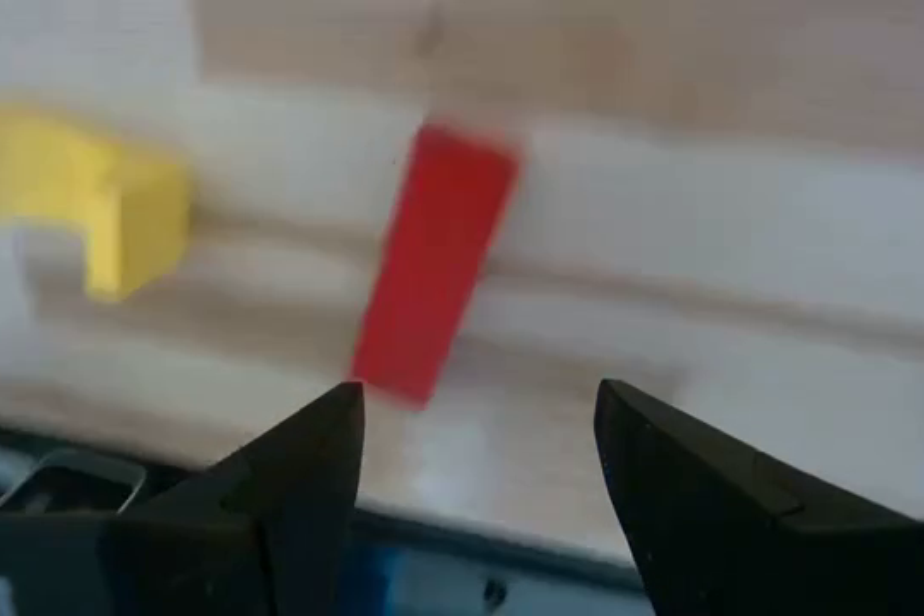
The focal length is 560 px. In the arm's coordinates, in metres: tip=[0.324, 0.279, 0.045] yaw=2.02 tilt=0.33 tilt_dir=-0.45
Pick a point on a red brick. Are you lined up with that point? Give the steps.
Red brick: pixel (435, 257)
Going straight down, the gripper lands at: (516, 284)
Gap right in the image ≈ -0.019 m
Gap up in the image ≈ 0.013 m
Image right, in the arm's axes = (cos(yaw), sin(yaw)) = (cos(2.02), sin(2.02)) = (-0.434, 0.901)
Image up, in the arm's axes = (-sin(yaw), cos(yaw)) = (-0.901, -0.434)
Move = gap right · image right + gap up · image up = -0.019 · (-0.434, 0.901) + 0.013 · (-0.901, -0.434) = (-0.003, -0.023) m
Goal = tip + move = (0.324, 0.279) + (-0.003, -0.023) = (0.321, 0.256) m
Length of the move = √((-0.003)² + (-0.023)²) = 0.023 m
Lined up (within 0.02 m)? 0.023 ≥ 0.02, so no
